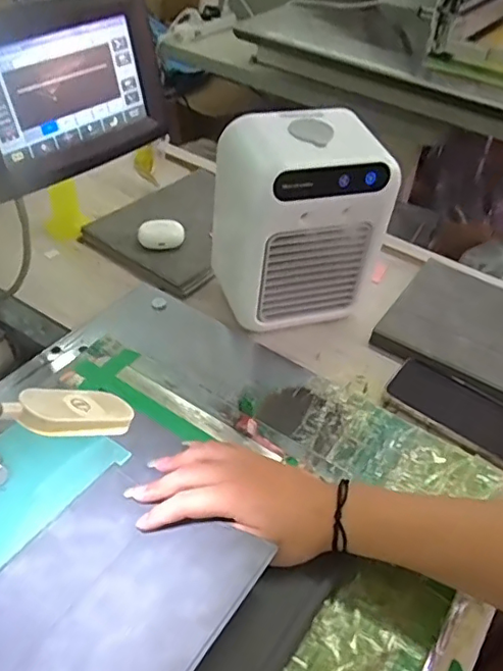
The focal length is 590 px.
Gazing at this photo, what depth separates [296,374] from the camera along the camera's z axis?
61.8 cm

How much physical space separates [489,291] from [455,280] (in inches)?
1.75

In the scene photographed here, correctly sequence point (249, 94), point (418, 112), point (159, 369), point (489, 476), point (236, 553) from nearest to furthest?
point (236, 553), point (489, 476), point (159, 369), point (418, 112), point (249, 94)

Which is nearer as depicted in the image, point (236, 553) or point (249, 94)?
point (236, 553)

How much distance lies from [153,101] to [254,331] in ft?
0.85

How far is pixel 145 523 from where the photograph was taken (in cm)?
46.8

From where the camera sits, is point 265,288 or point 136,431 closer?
point 136,431

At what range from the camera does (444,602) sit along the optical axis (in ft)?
1.49

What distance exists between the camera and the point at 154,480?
1.628ft

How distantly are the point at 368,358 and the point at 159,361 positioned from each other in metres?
0.23

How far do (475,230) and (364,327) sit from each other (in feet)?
2.83

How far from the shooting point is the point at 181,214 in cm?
79.7

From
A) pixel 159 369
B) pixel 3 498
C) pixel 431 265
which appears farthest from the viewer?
pixel 431 265

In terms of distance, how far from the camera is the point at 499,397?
624mm

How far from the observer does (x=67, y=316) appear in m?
0.67

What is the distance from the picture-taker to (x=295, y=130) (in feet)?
1.89

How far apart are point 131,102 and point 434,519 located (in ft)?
1.50

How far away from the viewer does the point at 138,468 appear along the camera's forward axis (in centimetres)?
51.5

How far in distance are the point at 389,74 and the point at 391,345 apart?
33.79 inches

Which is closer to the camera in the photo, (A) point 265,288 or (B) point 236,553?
(B) point 236,553

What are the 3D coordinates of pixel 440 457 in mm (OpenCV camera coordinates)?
(180, 116, 555)

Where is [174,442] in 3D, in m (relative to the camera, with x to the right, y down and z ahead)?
(-0.071, 0.099, 0.540)

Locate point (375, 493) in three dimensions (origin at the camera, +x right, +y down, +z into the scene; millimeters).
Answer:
(97, 124, 455)
